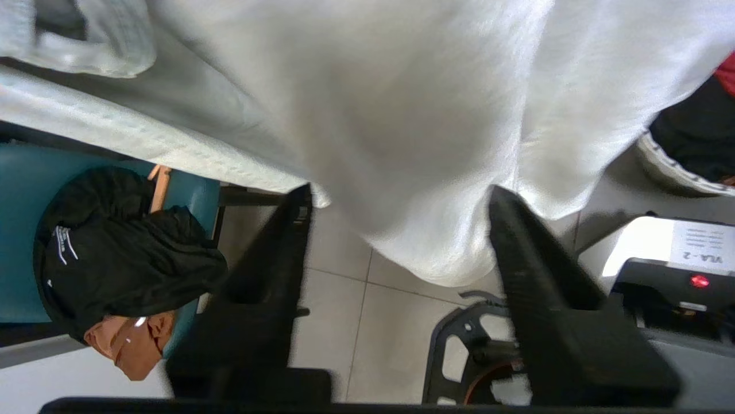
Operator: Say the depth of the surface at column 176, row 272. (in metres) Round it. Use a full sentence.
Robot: The surface at column 176, row 272 has a depth from the camera of 0.73 m.
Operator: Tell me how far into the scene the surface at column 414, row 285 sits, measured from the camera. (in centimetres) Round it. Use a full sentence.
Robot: The depth of the surface at column 414, row 285 is 117 cm.
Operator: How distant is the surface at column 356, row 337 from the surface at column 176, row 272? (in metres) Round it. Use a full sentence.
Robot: As the crow flies, the surface at column 176, row 272 to the surface at column 356, row 337 is 0.66 m.
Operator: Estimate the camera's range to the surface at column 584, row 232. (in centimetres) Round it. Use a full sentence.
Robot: The z-distance from the camera to the surface at column 584, row 232 is 100 cm.
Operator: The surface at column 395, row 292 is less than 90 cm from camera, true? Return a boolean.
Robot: False
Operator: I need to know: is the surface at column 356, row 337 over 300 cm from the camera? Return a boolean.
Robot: False
